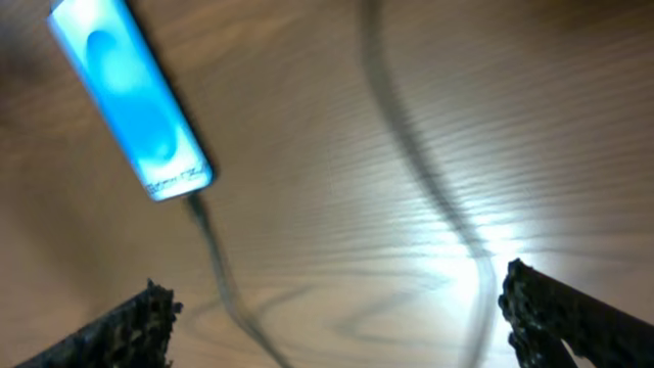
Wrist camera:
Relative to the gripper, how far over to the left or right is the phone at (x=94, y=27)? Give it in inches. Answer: 6.1 in left
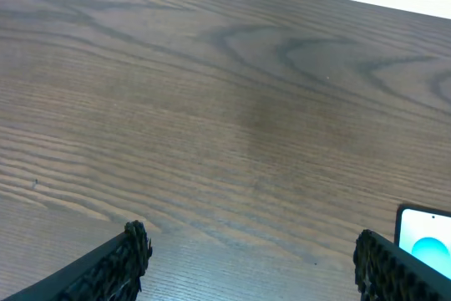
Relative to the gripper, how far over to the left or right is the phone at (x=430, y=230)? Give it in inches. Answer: 7.9 in right
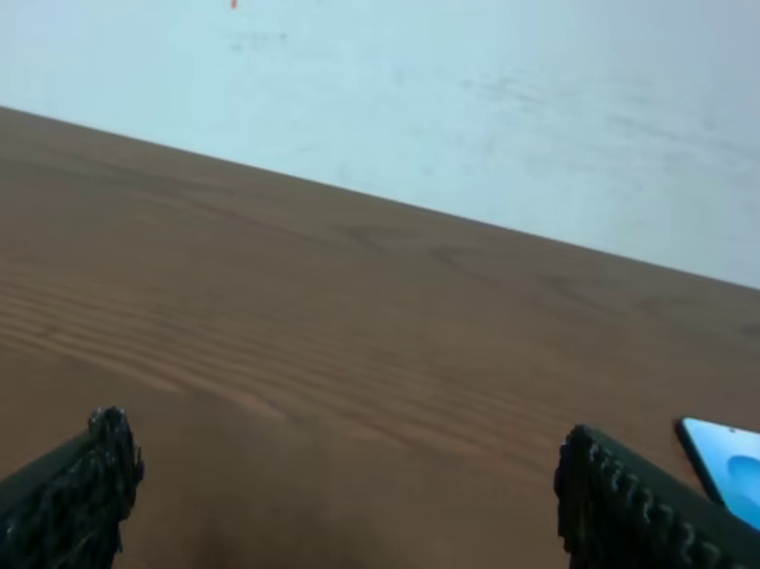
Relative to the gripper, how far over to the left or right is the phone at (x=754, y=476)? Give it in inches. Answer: 10.1 in right
